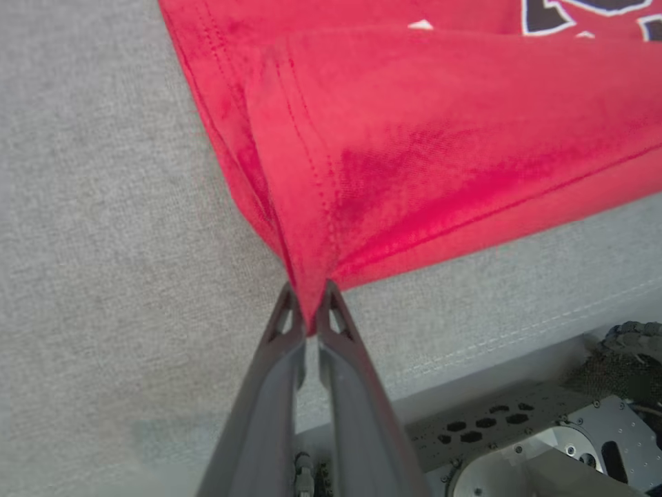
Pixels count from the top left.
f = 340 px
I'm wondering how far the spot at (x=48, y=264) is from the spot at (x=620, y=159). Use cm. Roughly 25.9 centimeters.
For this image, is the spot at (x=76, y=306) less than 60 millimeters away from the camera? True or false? False.
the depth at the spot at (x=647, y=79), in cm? The camera is 14.9 centimeters from the spot at (x=647, y=79).
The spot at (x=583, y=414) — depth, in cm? Its depth is about 38.6 centimeters.
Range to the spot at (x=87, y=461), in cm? The spot at (x=87, y=461) sits about 14.0 centimeters away.
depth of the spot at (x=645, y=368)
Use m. Roughly 0.404 meters.
